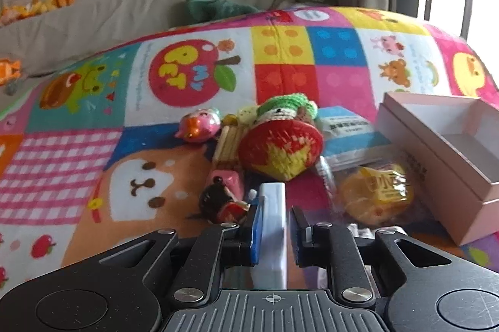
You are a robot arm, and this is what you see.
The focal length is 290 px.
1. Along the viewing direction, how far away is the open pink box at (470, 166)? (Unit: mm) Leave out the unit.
193
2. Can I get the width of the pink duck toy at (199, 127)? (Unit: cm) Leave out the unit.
5.0
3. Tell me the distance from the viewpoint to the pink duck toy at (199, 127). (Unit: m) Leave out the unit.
0.312
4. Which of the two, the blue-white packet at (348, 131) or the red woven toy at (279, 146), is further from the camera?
blue-white packet
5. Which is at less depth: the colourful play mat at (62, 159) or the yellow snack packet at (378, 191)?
yellow snack packet
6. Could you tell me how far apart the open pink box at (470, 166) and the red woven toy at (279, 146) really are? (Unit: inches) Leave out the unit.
6.5
